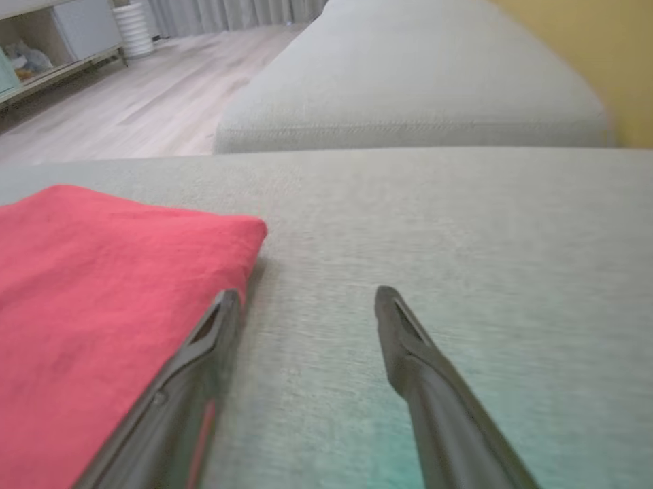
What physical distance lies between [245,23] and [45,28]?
66.24 inches

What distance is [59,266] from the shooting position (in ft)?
0.425

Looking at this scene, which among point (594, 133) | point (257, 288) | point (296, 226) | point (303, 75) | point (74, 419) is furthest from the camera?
point (303, 75)

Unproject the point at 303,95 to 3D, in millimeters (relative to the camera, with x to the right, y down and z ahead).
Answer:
(-33, -213, 496)

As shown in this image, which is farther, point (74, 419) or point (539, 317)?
point (539, 317)

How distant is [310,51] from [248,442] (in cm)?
68.2

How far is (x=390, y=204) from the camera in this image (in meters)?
0.228

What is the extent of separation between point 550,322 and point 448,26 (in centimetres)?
73.3

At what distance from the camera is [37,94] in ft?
7.406

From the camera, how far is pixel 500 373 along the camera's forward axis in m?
0.131

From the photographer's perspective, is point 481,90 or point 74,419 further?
point 481,90

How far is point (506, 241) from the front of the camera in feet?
0.622

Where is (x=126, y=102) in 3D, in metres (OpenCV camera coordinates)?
(-1.108, -0.791, 1.828)

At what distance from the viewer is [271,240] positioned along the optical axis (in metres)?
0.205

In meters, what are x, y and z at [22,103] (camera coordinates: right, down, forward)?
(-2.039, -0.959, 2.127)

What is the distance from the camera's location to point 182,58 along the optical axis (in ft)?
8.214

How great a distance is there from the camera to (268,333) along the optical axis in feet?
0.493

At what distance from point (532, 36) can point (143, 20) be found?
3095 millimetres

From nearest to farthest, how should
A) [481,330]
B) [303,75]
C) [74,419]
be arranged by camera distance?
1. [74,419]
2. [481,330]
3. [303,75]

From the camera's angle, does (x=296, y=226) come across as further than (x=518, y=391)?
Yes

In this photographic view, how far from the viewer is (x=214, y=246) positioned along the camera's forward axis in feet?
0.472

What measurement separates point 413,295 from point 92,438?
0.137 meters

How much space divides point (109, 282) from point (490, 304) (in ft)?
0.537
